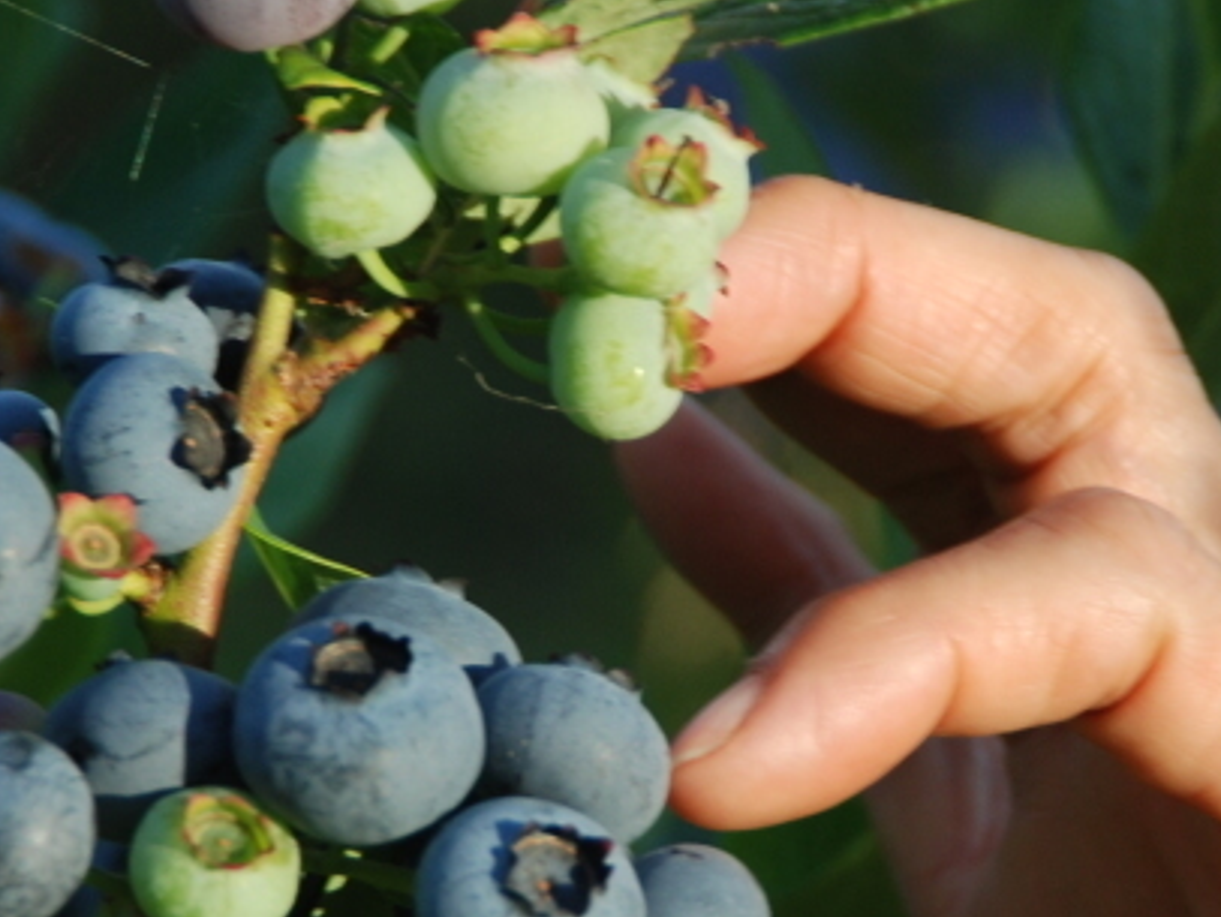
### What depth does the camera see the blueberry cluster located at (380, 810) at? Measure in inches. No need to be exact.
Close to 8 inches.

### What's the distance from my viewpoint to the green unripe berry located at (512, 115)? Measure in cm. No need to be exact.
Looks like 22 centimeters.

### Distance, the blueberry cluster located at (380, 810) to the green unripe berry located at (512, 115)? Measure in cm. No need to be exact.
roughly 4 centimeters

